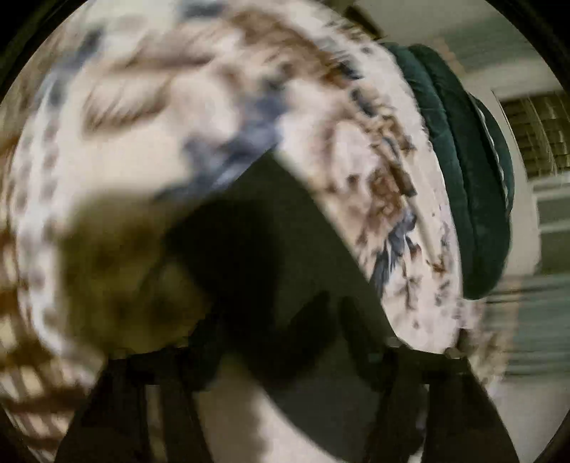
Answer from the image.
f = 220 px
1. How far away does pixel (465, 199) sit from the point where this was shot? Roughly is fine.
~0.42 m.
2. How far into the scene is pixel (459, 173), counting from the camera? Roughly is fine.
~0.42 m.
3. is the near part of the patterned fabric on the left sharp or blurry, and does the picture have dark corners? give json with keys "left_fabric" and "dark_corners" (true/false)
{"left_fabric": "blurry", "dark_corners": true}
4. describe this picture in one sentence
a wrist camera view shows dark gripper fingers at the bottom edge, a dark cloth-like item on a floral fabric in white, brown and blue, and a dark green cushion-like object toward the upper right.
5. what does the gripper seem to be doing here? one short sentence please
it seems to be reaching for or handling a dark piece of cloth lying on a patterned fabric surface.
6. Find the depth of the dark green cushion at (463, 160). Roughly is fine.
~0.40 m.
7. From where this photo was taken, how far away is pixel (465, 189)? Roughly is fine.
~0.42 m.
